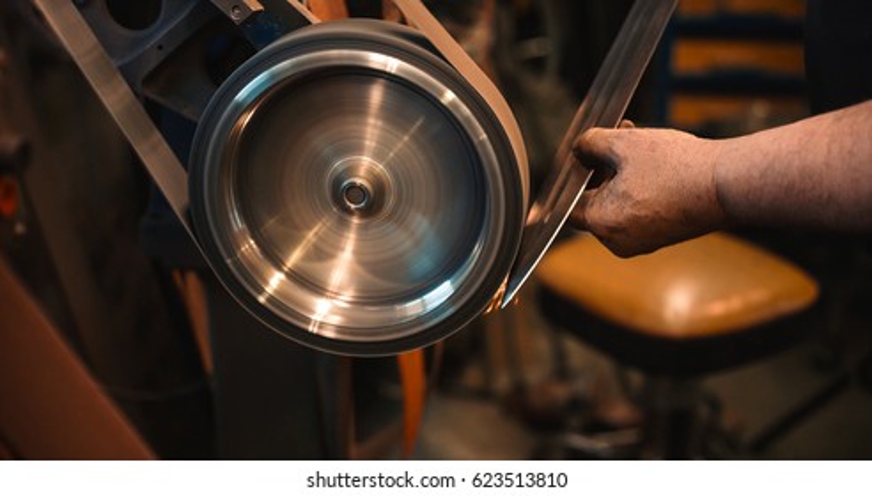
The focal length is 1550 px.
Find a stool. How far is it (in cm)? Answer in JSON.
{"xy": [676, 319], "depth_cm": 200.9}
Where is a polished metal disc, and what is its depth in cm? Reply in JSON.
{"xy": [357, 190], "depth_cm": 114.8}
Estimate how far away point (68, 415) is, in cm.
150.3
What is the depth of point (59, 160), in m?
1.827
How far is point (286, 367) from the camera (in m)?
1.449
